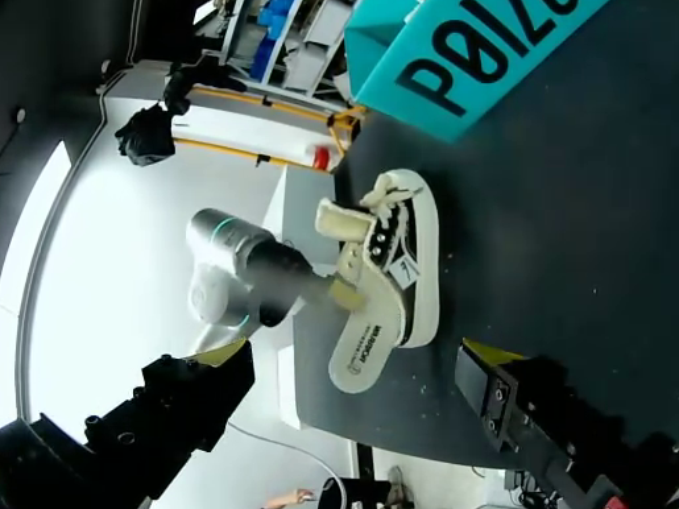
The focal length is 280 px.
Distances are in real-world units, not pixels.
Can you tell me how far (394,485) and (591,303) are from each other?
66.33 inches

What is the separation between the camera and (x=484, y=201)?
285mm

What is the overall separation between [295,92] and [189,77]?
94.9 cm

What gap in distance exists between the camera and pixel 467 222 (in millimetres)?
308

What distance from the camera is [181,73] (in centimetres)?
149.7

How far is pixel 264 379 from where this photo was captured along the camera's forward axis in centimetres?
156.3

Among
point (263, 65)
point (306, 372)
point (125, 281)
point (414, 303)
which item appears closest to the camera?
point (414, 303)

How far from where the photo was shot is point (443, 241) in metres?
0.343

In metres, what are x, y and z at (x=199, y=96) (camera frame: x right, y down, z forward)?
(-1.220, -1.329, 1.887)

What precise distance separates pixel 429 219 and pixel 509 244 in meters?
0.125

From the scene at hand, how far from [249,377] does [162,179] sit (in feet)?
7.048

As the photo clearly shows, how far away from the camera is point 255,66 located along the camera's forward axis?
6.370 ft

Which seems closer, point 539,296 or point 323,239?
point 539,296

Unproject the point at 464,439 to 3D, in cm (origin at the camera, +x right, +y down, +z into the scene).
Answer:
(14.0, 21.6, 24.5)

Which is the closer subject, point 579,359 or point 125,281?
point 579,359

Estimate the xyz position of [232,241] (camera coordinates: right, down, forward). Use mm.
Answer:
(-169, -19, 419)

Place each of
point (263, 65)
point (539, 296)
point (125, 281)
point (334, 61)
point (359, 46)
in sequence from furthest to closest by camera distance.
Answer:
point (334, 61), point (263, 65), point (125, 281), point (359, 46), point (539, 296)

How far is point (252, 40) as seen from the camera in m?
2.060

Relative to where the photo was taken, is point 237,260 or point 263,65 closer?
point 237,260

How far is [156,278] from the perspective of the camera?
4.907ft

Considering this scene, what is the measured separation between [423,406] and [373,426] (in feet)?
0.473

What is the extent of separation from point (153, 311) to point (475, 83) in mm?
1840

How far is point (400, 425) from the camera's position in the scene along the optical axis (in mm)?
354
